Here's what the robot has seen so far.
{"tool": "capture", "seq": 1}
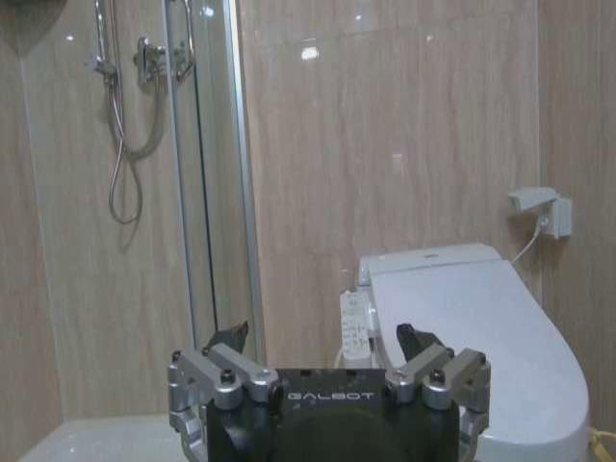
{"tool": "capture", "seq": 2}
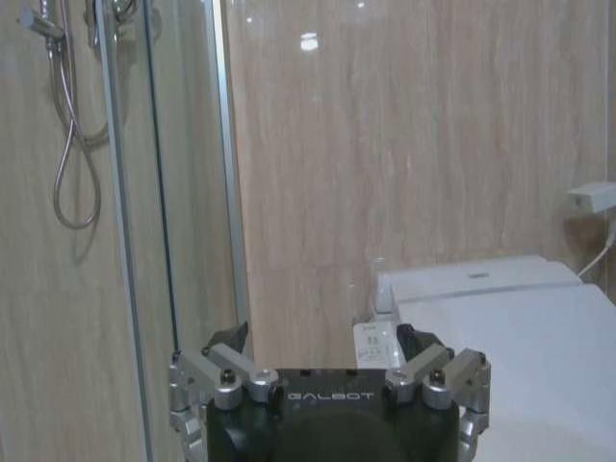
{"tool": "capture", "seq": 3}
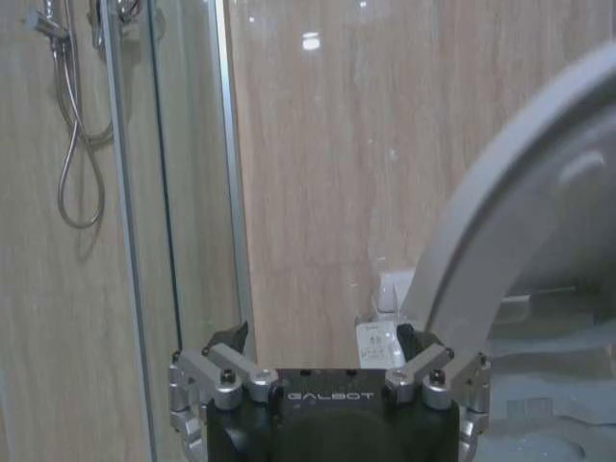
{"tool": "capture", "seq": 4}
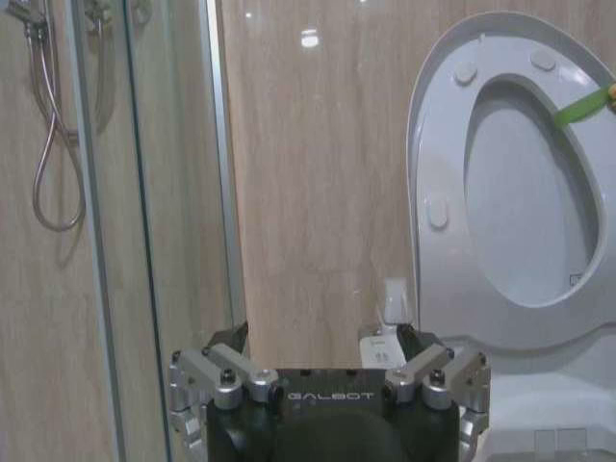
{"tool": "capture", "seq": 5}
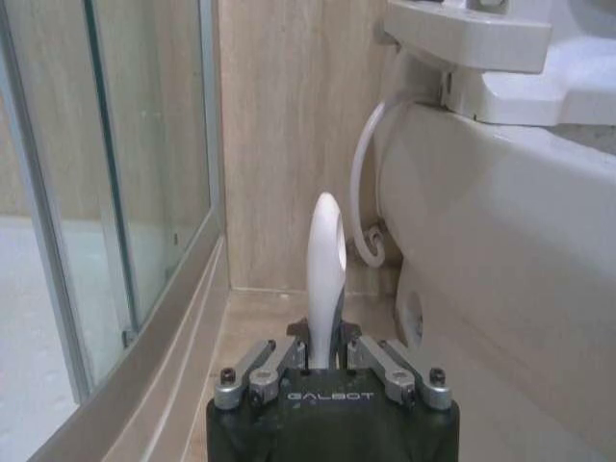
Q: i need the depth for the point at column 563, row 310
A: Its depth is about 268 millimeters.
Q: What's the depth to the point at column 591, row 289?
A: Roughly 242 millimeters from the viewpoint.
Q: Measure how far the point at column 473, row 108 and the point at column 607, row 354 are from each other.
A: Somewhere around 226 millimeters.
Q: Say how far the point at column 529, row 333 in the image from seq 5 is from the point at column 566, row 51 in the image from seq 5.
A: About 275 millimeters.
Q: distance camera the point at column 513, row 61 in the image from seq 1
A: Somewhere near 1102 millimeters.
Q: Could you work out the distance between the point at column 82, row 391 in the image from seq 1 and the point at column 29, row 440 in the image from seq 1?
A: Looks like 184 millimeters.
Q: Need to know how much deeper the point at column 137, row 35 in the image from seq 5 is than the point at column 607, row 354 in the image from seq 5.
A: It's 170 millimeters deeper.
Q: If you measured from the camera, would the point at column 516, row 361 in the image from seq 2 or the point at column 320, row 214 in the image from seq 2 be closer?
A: The point at column 516, row 361 in the image from seq 2 is closer to the camera.
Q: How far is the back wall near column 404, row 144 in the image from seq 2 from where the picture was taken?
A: The depth is 899 millimeters.
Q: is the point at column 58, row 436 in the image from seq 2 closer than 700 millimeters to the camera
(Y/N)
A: N
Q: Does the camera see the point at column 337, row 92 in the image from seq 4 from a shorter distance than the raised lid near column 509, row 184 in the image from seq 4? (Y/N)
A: N
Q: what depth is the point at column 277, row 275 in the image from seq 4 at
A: About 845 millimeters.
